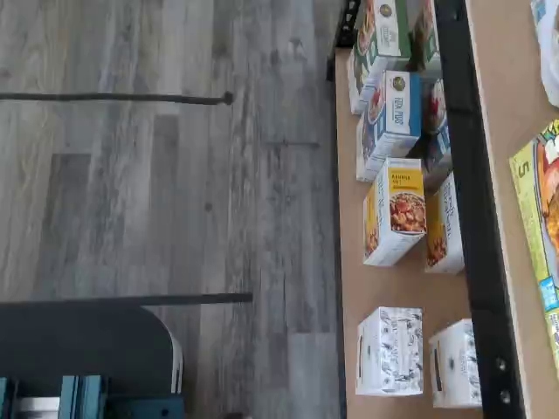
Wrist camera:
the spot at [27, 126] distance from viewpoint	44.5in.
distance camera to the spot at [161, 308]	40.4in.
depth of the spot at [59, 99]	45.5in.
camera range to the spot at [68, 206]	42.6in.
the spot at [186, 153] z distance from camera	43.8in.
the spot at [21, 87] depth from viewpoint	45.7in.
the spot at [256, 42] camera distance	47.0in.
